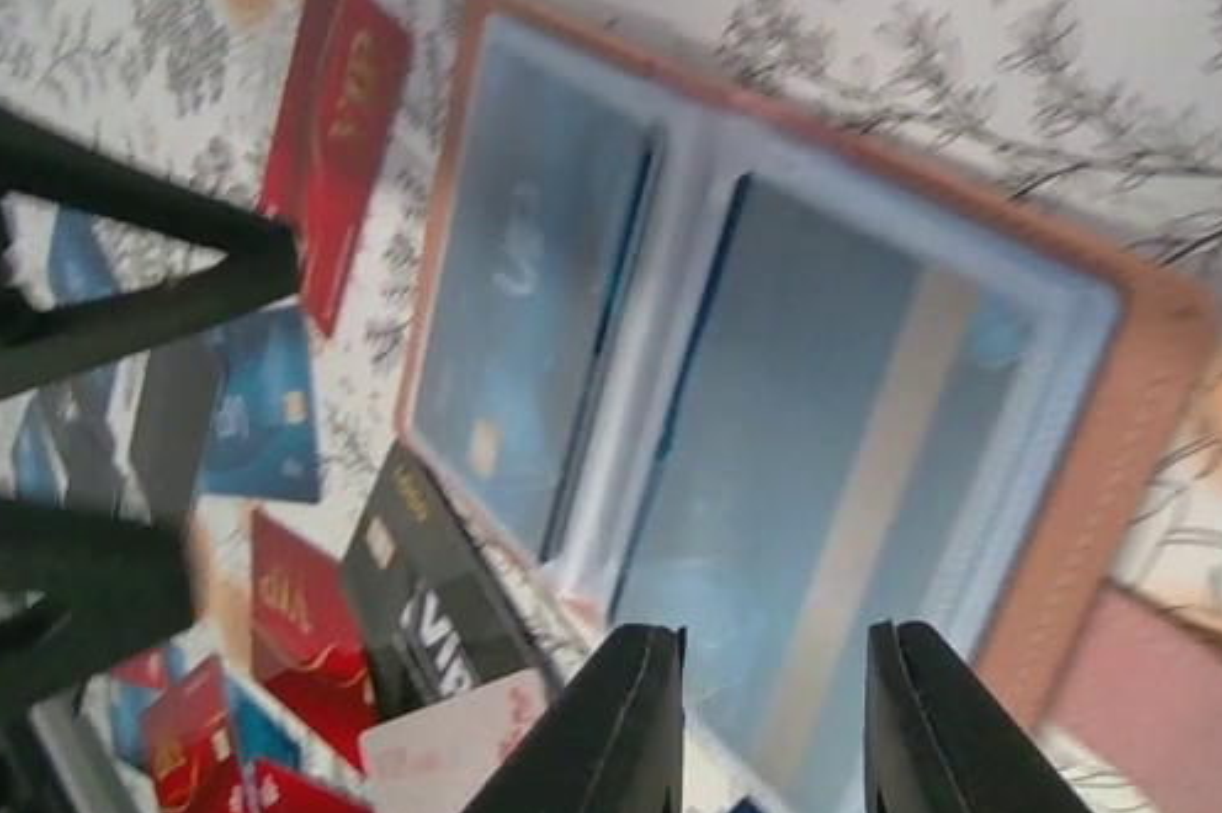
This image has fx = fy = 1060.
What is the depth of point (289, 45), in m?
0.28
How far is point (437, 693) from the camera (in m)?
0.24
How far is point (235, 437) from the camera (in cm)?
31.4
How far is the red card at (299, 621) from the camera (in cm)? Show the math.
Physical span ≈ 6.0 cm
Endpoints: (280, 526), (323, 741)
Span in the image = √((323 − 280)² + (741 − 526)²) = 219 px
Distance = focal length × physical span / span in the image = 1060 × 6.0 / 219 = 29.0 cm
